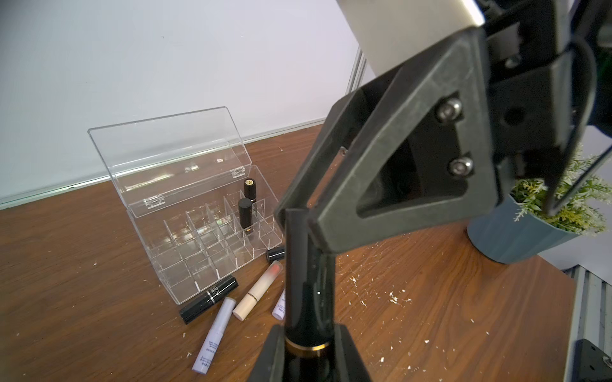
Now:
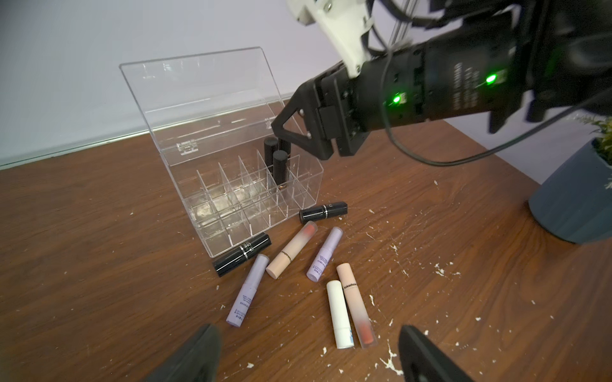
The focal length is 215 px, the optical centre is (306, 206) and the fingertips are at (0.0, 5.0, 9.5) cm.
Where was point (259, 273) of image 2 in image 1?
[226, 317]
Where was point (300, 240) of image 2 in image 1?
[266, 280]
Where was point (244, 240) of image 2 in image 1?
[211, 284]
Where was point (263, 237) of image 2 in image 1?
[229, 280]
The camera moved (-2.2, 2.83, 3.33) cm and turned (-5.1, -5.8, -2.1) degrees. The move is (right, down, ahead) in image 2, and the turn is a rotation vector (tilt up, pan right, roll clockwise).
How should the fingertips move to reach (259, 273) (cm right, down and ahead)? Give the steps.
In image 1: (226, 317)
Lens distortion: small, but non-square pixels can throw off triangulation
Depth by eye ≈ 26.8 cm
Right of the camera ≈ -5.8 cm
Down from the camera ≈ 7.7 cm
From the fingertips = (right, down, depth) - fingertips = (-5.8, 7.7, 26.8) - (0.0, 5.0, 9.5) = (-5.8, 2.7, 17.3) cm
Is that point where the fingertips would close? no
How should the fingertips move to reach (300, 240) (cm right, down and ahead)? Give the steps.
In image 1: (266, 280)
Lens distortion: small, but non-square pixels can throw off triangulation
Depth by eye ≈ 29.9 cm
Right of the camera ≈ -0.8 cm
Down from the camera ≈ 4.3 cm
From the fingertips = (right, down, depth) - fingertips = (-0.8, 4.3, 29.9) - (0.0, 5.0, 9.5) = (-0.8, -0.7, 20.4) cm
Is that point where the fingertips would close? no
